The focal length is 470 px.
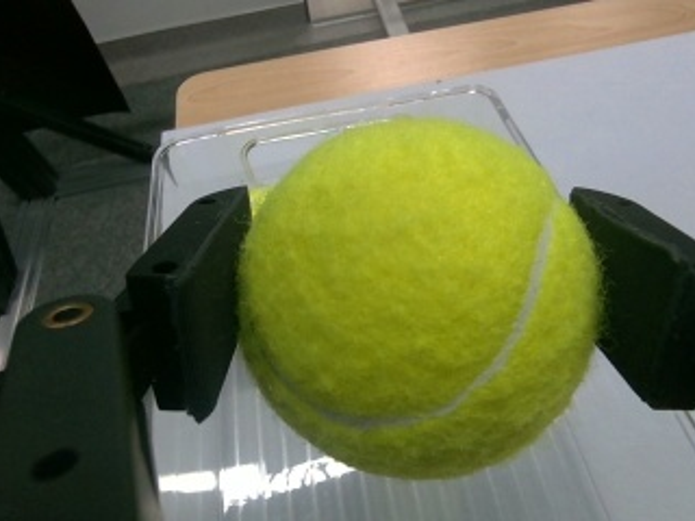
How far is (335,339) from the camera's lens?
3.07 inches

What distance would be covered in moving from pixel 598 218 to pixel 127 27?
1892 mm

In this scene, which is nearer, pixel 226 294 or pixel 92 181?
pixel 226 294

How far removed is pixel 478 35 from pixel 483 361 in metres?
0.410

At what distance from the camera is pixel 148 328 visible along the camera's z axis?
0.079 meters

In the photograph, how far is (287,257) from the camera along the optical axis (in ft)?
0.275

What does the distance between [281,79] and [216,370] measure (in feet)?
1.185

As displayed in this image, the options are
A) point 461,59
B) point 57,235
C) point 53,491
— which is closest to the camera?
point 53,491

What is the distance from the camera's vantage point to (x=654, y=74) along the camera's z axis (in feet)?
1.061

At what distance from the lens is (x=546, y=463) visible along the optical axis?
0.189 m

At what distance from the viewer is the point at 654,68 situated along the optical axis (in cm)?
32.8

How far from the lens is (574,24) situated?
1.330ft

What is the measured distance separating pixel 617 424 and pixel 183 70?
5.519ft

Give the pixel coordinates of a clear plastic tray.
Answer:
(374, 109)

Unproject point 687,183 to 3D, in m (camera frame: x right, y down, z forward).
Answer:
(0.201, -0.046, 0.265)

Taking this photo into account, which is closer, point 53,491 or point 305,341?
point 53,491

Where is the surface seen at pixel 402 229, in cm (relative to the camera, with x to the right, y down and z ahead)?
(0.9, -0.5, 7.5)

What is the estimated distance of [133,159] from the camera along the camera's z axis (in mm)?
1315

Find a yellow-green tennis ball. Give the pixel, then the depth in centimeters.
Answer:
(411, 296), 7.4 centimeters
